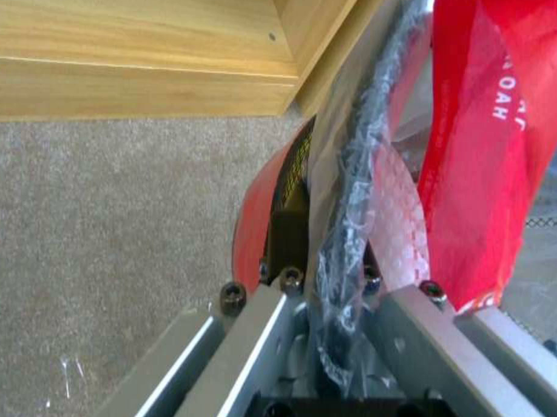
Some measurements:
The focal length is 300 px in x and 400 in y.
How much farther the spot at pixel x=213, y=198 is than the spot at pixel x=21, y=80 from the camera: 0.15 m.
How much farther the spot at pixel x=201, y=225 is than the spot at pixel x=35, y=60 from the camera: 0.13 m.
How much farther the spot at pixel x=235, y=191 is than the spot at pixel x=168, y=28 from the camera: 0.08 m.
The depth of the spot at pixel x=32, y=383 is 0.31 m.
